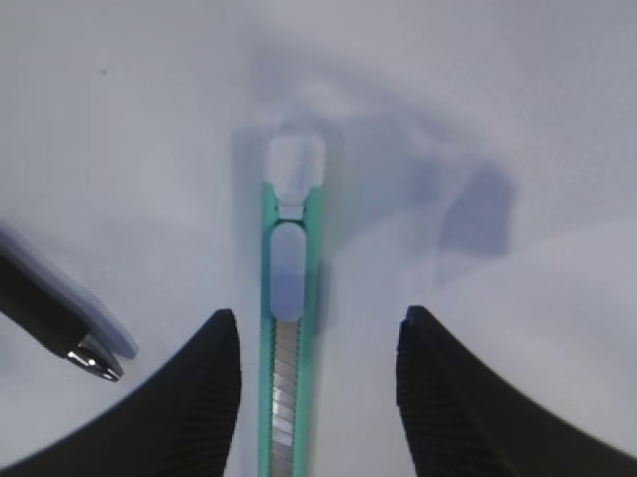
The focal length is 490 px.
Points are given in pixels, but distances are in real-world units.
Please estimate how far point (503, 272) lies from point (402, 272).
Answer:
The direct distance between point (503, 272) and point (402, 272) works out to 2.8 cm.
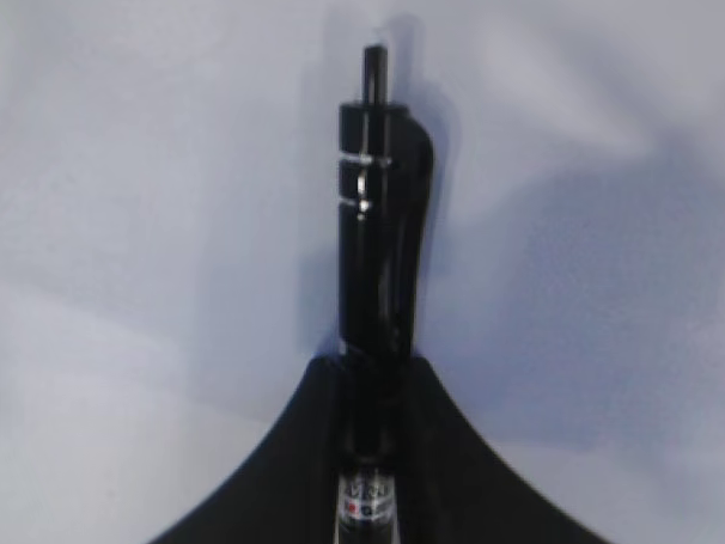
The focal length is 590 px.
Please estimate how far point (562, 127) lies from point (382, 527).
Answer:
The direct distance between point (562, 127) and point (382, 527) works out to 7.7 cm.
